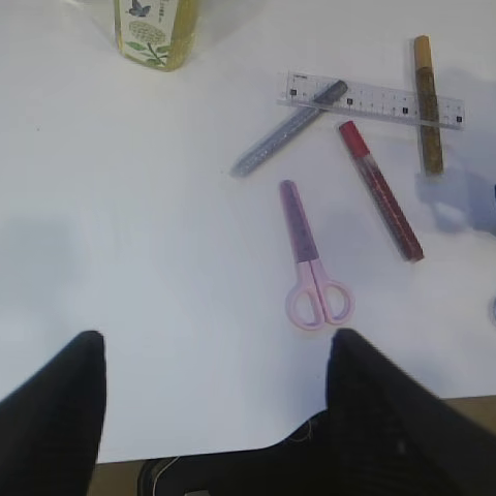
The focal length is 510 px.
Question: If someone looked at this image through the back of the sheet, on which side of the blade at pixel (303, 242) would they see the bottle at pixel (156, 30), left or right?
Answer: Right.

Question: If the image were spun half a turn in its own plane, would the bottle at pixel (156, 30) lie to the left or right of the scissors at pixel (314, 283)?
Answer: Right.

